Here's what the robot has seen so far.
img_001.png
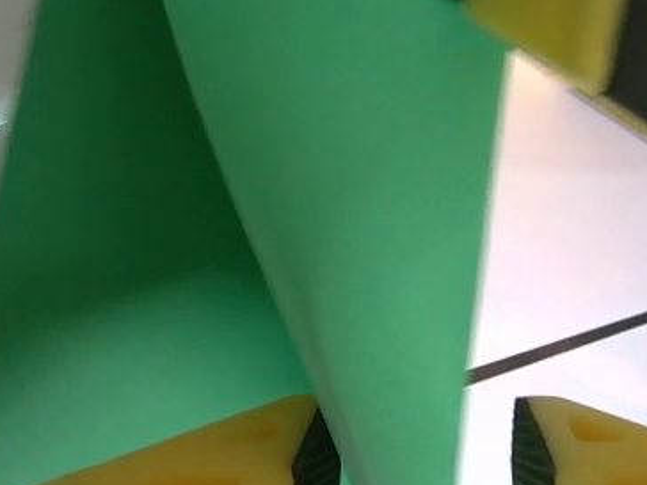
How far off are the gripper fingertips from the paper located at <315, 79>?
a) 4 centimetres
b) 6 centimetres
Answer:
b
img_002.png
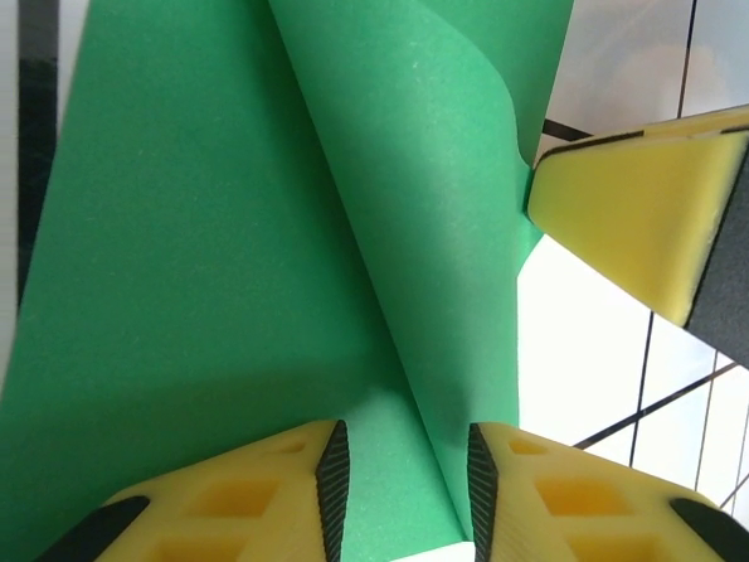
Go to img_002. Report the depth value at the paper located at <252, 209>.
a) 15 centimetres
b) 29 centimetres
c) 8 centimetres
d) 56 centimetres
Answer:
c
